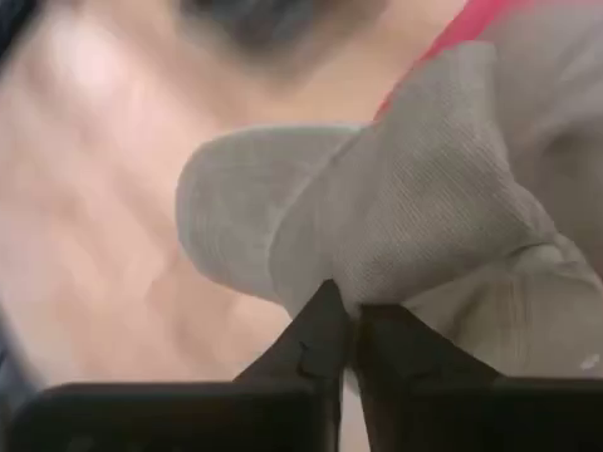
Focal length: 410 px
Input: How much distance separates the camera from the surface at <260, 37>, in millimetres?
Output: 378 mm.
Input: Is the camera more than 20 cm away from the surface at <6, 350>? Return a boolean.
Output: True
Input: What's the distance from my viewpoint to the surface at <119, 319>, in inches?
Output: 15 in.
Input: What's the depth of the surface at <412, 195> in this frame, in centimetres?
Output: 10 cm.
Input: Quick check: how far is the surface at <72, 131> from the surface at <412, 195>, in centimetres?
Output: 48 cm.
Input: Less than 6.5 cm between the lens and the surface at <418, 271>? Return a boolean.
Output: False
